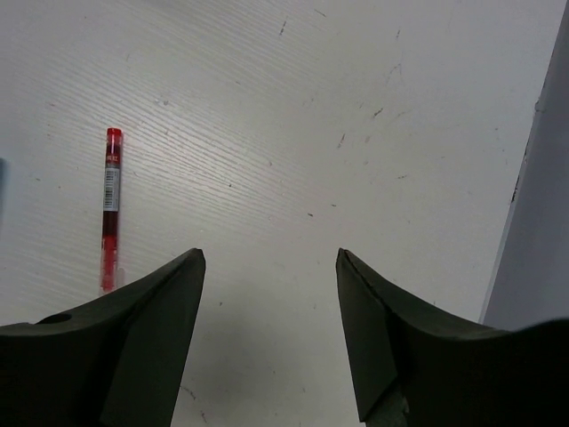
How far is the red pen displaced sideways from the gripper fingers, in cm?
left by 11.4

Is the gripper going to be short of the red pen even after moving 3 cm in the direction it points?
yes

